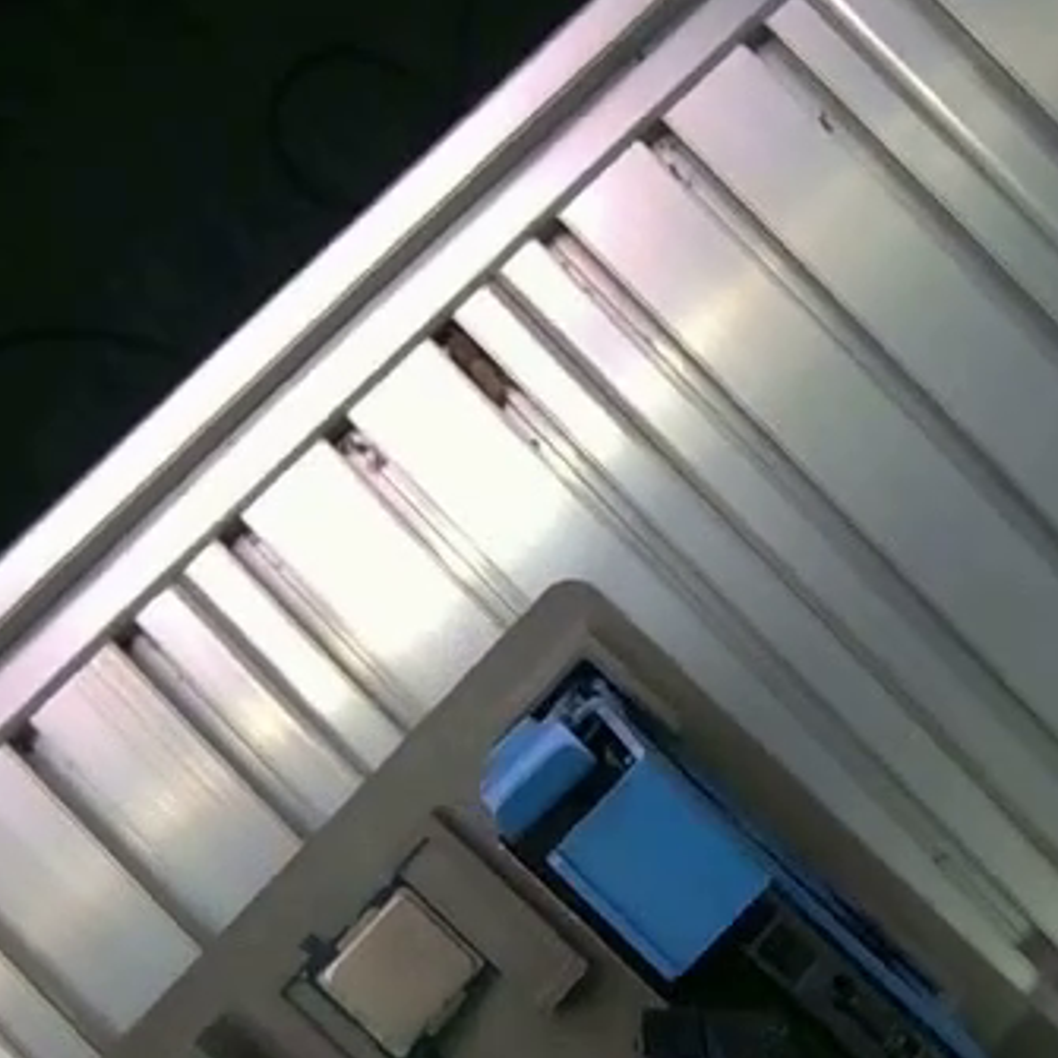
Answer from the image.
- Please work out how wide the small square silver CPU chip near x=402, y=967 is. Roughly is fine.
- 3 cm.
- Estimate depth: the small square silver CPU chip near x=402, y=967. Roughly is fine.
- 32 cm.
